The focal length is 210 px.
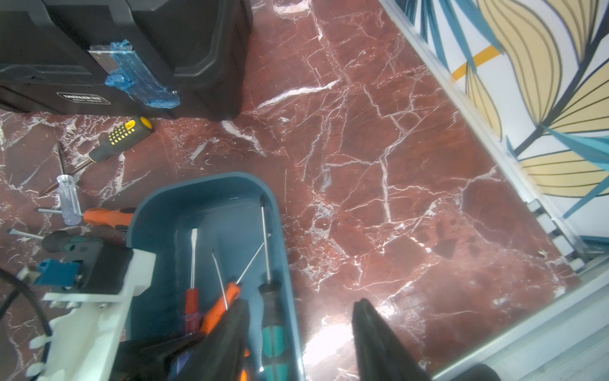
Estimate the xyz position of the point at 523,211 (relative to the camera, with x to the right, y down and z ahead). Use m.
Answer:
(0.285, 0.028, 0.272)

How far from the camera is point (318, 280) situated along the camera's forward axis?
0.885 ft

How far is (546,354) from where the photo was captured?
0.236m

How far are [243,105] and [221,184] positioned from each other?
0.137 meters

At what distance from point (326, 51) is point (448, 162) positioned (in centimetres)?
23.7

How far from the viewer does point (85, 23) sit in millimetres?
176

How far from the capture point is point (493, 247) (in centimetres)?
26.5

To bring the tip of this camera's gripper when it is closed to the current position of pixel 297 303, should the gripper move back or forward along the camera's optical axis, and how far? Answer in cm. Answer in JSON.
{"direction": "forward", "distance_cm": 17.0}

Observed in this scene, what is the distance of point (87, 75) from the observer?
221mm

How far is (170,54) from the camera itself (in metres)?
0.197

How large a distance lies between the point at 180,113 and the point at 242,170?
0.120 m

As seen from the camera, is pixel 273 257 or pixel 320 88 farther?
pixel 320 88

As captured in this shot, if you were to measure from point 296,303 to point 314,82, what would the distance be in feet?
0.960

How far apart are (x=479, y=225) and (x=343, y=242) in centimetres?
17.4

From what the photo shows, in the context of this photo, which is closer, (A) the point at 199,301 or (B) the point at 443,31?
(A) the point at 199,301

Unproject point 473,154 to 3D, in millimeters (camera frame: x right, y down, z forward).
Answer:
(237, -42, 291)

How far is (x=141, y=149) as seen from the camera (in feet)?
1.060

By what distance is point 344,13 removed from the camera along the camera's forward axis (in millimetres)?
351

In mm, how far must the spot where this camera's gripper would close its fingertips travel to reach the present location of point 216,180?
181

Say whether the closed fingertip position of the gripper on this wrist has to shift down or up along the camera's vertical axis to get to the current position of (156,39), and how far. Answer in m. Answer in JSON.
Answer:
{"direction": "up", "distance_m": 0.169}

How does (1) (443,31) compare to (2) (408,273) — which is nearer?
(2) (408,273)

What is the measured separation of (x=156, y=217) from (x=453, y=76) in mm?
495

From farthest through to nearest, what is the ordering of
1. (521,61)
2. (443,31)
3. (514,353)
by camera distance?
1. (443,31)
2. (521,61)
3. (514,353)

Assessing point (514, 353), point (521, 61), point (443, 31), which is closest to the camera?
point (514, 353)

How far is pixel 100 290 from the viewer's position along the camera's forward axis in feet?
0.476

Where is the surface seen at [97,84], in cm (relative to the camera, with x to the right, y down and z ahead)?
(-22.2, -10.5, 23.4)

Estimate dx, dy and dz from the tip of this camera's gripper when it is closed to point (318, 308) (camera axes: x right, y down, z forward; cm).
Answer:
(2.3, 8.8, 16.8)
